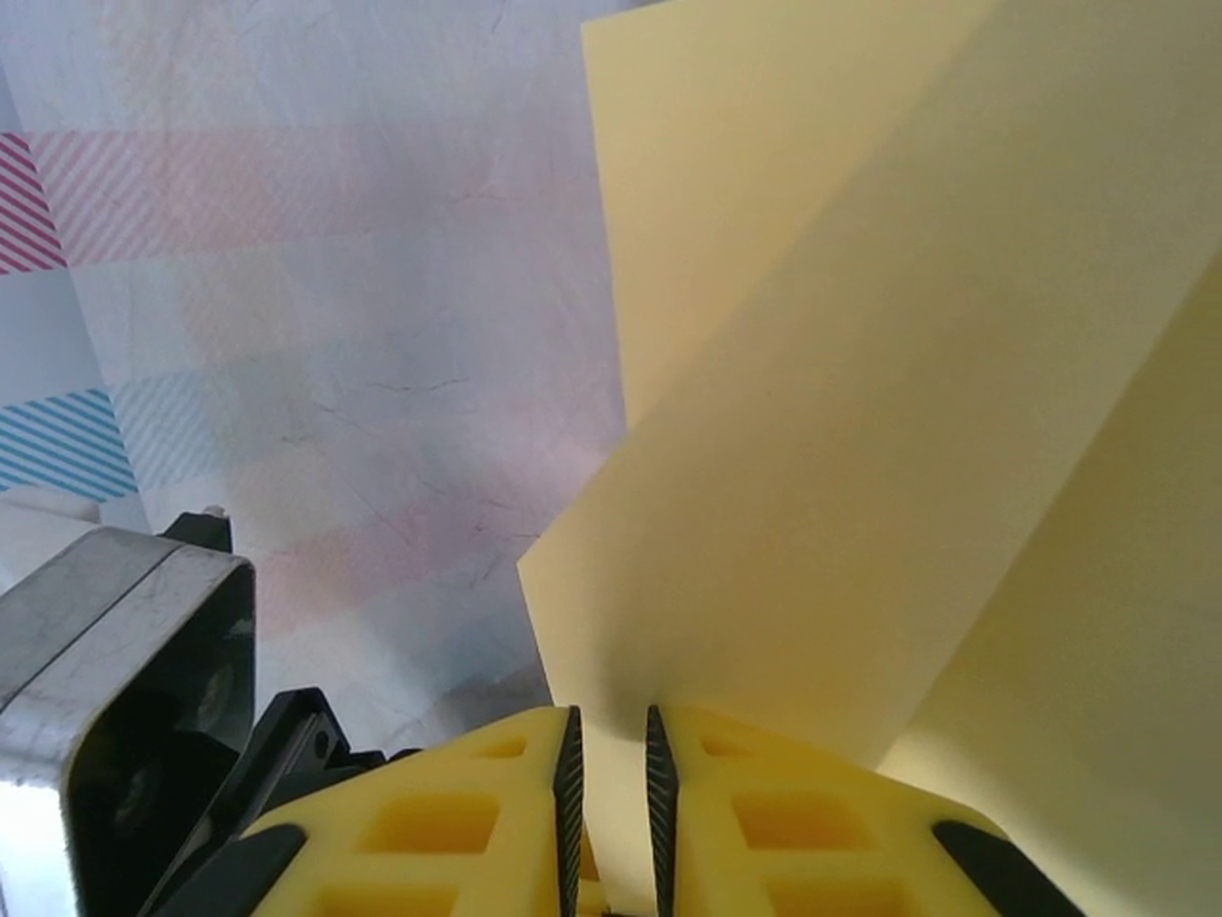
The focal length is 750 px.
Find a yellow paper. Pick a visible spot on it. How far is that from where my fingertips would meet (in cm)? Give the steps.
Where the fingertips would meet: pixel (614, 744), depth: about 9.3 cm
Yellow paper: pixel (799, 533), depth: about 8.5 cm
Forward = object depth - fingertip depth = 8.5 - 9.3 = -0.8 cm
Right of the fingertips: about 2.1 cm
Down from the fingertips: about -2.7 cm
Total distance = sqrt(forward^2 + right^2 + down^2) = sqrt((-0.8)^2 + 2.1^2 + (-2.7)^2) = 3.5 cm
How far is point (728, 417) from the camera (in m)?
0.087
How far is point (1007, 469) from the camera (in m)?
0.070
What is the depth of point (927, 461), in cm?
7.3
